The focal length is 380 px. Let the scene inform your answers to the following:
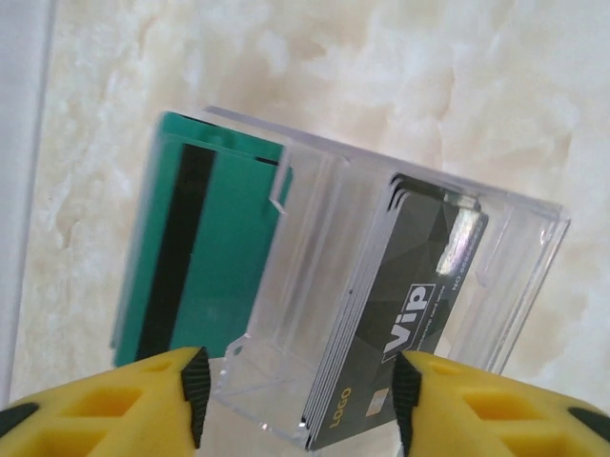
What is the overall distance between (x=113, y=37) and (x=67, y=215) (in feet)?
0.452

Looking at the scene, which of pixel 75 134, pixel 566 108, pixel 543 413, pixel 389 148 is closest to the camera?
pixel 543 413

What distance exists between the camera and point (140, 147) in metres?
0.244

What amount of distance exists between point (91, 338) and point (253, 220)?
0.214 meters

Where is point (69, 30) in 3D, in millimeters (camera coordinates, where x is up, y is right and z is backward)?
(153, -175, -282)

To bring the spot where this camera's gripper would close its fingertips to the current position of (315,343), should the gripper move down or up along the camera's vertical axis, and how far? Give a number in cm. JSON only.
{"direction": "down", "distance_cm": 2.0}

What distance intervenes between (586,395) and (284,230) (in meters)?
0.136

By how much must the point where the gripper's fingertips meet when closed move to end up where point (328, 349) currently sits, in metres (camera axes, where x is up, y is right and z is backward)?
(-0.003, 0.008, -0.023)

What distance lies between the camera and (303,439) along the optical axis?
123 mm

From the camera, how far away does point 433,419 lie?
0.230ft

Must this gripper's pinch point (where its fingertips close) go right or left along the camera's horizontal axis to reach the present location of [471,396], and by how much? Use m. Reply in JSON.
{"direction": "right", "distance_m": 0.032}

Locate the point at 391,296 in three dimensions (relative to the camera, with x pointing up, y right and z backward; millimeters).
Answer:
(-20, 29, -116)

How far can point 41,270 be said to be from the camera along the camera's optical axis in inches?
12.42

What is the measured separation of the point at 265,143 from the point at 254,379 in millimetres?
130

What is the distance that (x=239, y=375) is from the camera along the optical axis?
0.682 ft

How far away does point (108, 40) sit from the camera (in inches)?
10.17

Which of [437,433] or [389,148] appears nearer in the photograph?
[437,433]

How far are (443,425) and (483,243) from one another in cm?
9.5

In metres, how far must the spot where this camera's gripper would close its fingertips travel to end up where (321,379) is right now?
0.028

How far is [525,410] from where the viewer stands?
0.066m

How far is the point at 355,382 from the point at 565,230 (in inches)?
3.56

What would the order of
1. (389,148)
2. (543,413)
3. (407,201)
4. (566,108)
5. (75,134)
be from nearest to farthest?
(543,413), (407,201), (566,108), (389,148), (75,134)

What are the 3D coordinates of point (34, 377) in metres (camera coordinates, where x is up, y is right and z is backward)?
(-0.129, -0.233, -0.328)

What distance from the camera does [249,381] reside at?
0.672ft

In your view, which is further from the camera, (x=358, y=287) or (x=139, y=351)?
(x=139, y=351)

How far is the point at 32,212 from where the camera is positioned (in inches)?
12.60

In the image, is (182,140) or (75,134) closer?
(182,140)
